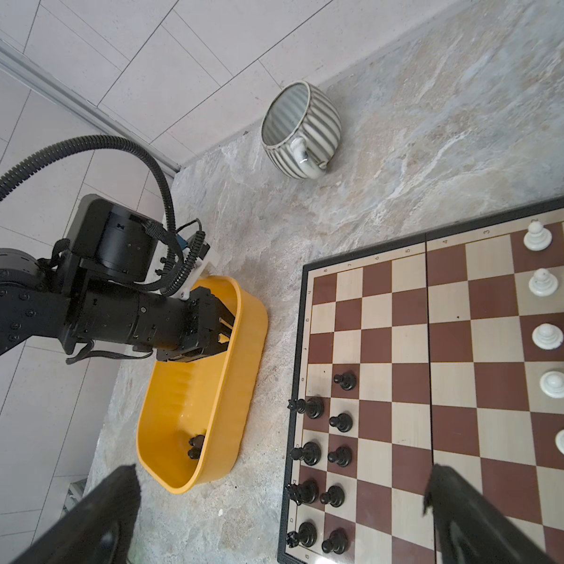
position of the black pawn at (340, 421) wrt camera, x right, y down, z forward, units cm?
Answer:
(5.3, 9.8, 28.2)
